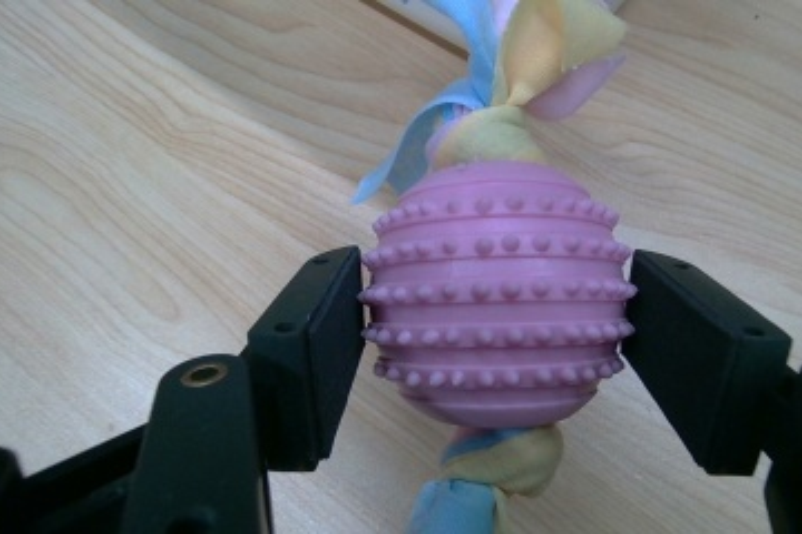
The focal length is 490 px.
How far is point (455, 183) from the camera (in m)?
0.087
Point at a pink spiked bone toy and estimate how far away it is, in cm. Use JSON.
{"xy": [497, 294], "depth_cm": 7.8}
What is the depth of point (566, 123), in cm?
20.0
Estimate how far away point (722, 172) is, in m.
0.193
